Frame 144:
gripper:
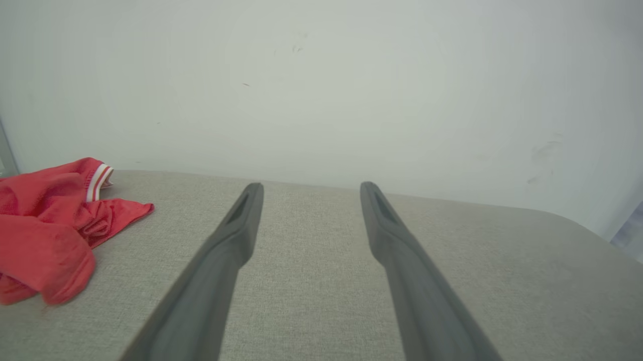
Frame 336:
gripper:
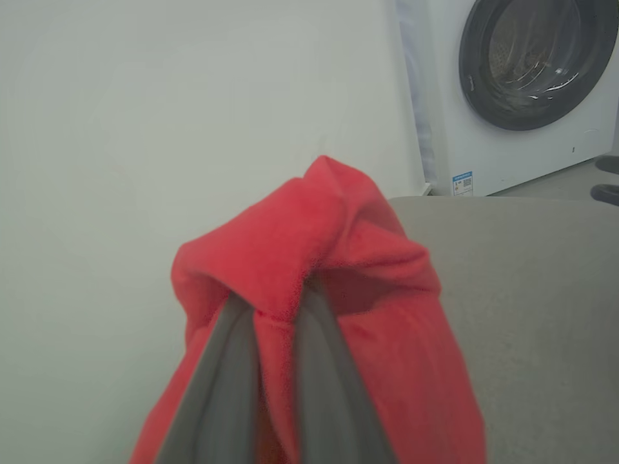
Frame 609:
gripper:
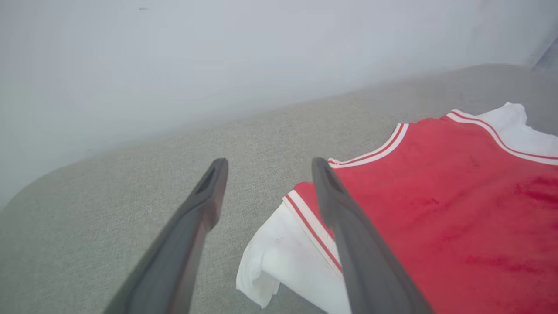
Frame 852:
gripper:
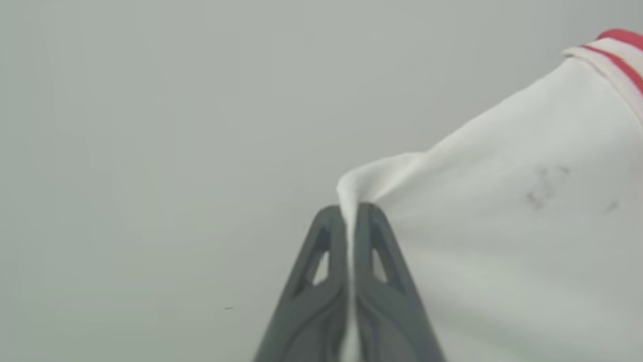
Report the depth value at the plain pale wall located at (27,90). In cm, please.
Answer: Seen from the camera, the plain pale wall located at (27,90) lies at a depth of 51.1 cm.
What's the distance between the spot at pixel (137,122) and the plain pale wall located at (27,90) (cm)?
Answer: Measured in 3D, the distance from the spot at pixel (137,122) to the plain pale wall located at (27,90) is 10.6 cm.
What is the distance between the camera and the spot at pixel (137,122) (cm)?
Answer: From where the picture was taken, the spot at pixel (137,122) is about 53.1 cm away.
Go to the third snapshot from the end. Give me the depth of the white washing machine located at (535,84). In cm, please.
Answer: The camera's distance to the white washing machine located at (535,84) comes out to 79.8 cm.
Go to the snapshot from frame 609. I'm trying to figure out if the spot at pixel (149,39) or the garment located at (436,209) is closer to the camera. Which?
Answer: Between the spot at pixel (149,39) and the garment located at (436,209), the one that comes first in depth is the garment located at (436,209).
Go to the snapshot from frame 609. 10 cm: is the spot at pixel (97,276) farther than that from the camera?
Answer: Yes.
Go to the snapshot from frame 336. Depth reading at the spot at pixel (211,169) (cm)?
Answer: The camera sees the spot at pixel (211,169) at a depth of 51.9 cm.
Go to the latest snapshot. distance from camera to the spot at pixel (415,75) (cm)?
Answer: The distance between the lens and the spot at pixel (415,75) is 55.2 cm.
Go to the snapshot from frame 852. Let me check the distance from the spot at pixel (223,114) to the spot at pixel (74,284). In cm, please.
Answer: Straight-line distance, the spot at pixel (223,114) to the spot at pixel (74,284): 24.9 cm.
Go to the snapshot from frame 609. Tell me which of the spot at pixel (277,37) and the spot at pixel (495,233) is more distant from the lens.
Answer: Depth comparison of the spot at pixel (277,37) and the spot at pixel (495,233): the farther is the spot at pixel (277,37).
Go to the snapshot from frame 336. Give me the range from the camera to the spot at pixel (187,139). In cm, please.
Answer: The range from the camera to the spot at pixel (187,139) is 48.7 cm.
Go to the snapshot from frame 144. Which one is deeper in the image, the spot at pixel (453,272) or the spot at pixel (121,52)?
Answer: Between the spot at pixel (121,52) and the spot at pixel (453,272), the object deeper in the scene is the spot at pixel (121,52).
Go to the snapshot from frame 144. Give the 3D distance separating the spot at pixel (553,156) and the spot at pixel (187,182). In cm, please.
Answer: A string stretched from the spot at pixel (553,156) to the spot at pixel (187,182) would measure 96.6 cm.
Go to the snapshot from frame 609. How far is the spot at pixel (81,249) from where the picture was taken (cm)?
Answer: Measured from the camera, the spot at pixel (81,249) is 22.6 cm away.
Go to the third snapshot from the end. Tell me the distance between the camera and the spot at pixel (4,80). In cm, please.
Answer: The distance between the lens and the spot at pixel (4,80) is 32.5 cm.
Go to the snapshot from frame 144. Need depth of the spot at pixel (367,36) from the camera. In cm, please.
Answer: The camera depth at the spot at pixel (367,36) is 53.7 cm.
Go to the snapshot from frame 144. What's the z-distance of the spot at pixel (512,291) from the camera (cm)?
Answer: Measured from the camera, the spot at pixel (512,291) is 30.4 cm away.
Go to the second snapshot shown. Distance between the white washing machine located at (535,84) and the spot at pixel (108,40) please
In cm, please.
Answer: Between the white washing machine located at (535,84) and the spot at pixel (108,40), the distance is 94.2 cm.
